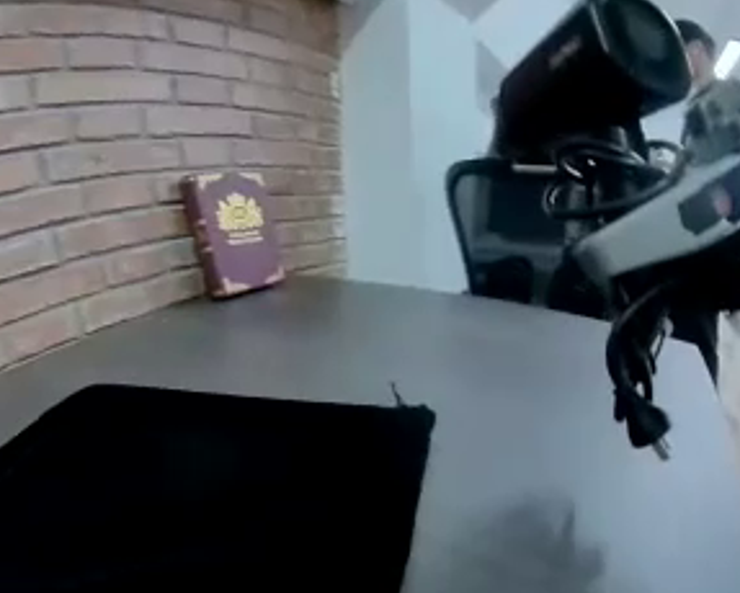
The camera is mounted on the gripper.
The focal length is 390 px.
<question>between point column 516, row 272 and point column 651, row 313 which is further from camera
1. point column 651, row 313
2. point column 516, row 272</question>
<answer>2</answer>
<question>How far from the camera would you say point column 519, row 189 is?
1. 189.7 cm
2. 91.1 cm
3. 43.7 cm
4. 395.0 cm</question>
<answer>2</answer>
<question>Distance to point column 535, row 228 exceeds distance to point column 681, row 501 by how much?
1. 119.1 cm
2. 73.4 cm
3. 45.2 cm
4. 27.9 cm</question>
<answer>2</answer>
<question>which one closer to camera, point column 73, row 357 or point column 447, row 132?
1. point column 73, row 357
2. point column 447, row 132</question>
<answer>1</answer>
<question>Please compute the straight-line distance between point column 516, row 272 and point column 519, row 189.
1. 20.8 cm
2. 82.2 cm
3. 41.3 cm</question>
<answer>1</answer>
